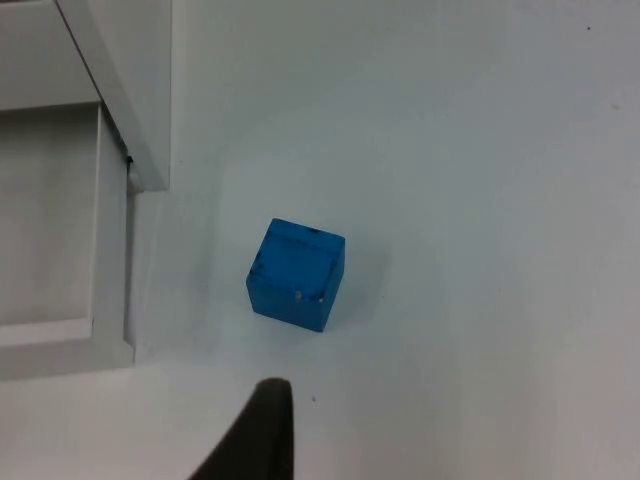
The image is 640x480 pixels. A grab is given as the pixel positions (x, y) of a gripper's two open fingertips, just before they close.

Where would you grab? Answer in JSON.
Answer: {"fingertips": [[249, 265], [350, 295]]}

